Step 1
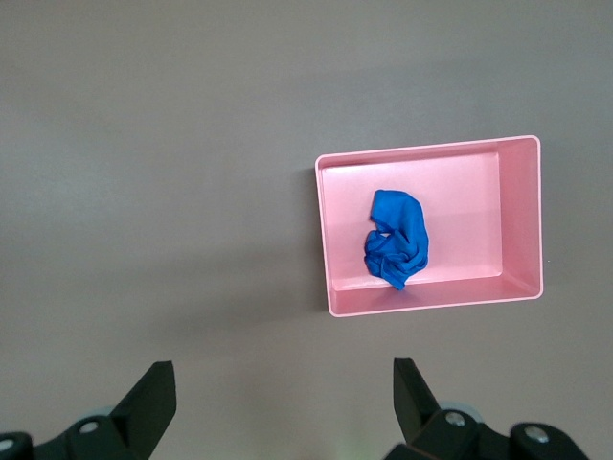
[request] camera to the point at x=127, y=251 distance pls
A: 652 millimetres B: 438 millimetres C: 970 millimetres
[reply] A
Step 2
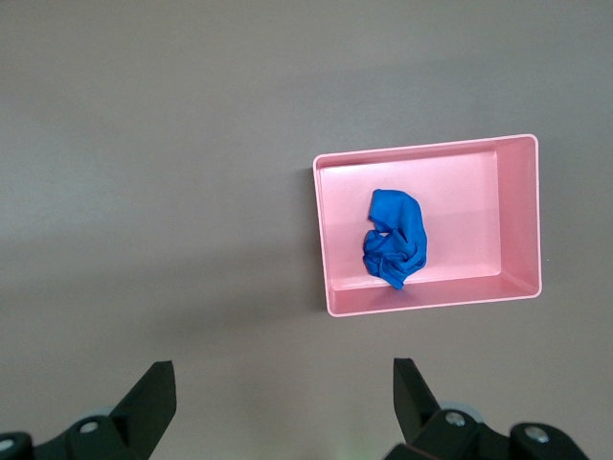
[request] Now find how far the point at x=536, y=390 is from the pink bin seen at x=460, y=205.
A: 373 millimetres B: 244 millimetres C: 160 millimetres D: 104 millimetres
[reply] A
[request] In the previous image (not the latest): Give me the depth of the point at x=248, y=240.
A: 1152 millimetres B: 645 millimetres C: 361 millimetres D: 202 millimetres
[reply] B
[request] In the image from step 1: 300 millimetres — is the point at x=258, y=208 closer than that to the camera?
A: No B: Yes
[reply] A
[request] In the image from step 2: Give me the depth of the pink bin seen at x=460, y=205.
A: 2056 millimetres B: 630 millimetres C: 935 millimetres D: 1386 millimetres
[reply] B
